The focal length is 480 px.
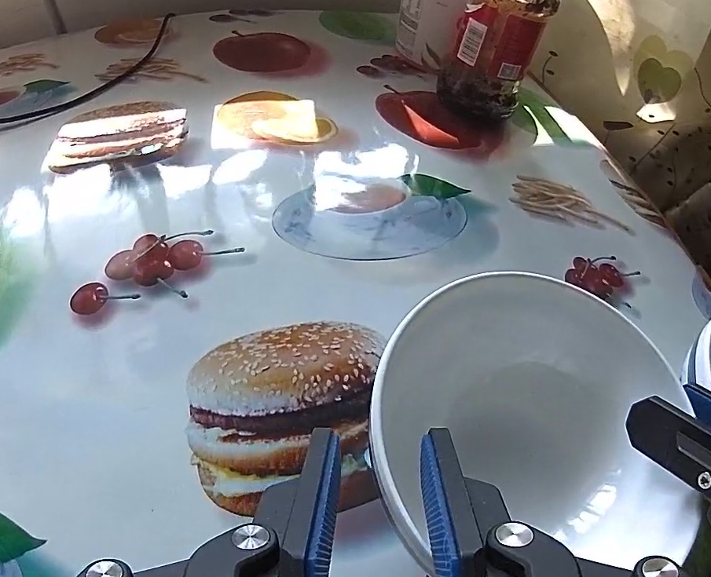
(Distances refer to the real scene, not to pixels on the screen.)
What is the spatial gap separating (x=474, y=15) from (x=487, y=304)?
0.249 metres

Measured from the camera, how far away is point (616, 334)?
147mm

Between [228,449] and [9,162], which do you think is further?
[9,162]

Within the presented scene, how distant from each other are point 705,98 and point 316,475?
58.2 cm

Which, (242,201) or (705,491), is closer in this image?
(705,491)

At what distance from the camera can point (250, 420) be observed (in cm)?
17.9

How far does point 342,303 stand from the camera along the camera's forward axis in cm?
22.1

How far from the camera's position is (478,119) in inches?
13.60

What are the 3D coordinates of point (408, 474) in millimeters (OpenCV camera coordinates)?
(14, 50, 123)

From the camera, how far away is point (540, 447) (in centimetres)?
15.1

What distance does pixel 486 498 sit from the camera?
0.087 m

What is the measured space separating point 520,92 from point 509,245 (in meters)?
0.222

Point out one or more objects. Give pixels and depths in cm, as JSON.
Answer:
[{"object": "sauce jar", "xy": [497, 31], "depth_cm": 28.7}, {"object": "fruit-print table", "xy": [104, 360], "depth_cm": 18.2}, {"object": "white tub", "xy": [430, 7], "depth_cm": 34.2}, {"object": "large white bowl", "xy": [536, 392], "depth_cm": 15.4}]

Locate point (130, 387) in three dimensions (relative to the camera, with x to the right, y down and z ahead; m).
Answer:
(-0.092, 0.039, 0.178)

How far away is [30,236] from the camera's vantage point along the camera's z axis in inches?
8.39

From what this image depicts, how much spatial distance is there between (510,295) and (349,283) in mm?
96

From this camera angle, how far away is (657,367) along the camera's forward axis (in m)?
0.139

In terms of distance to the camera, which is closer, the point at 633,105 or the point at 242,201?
the point at 242,201
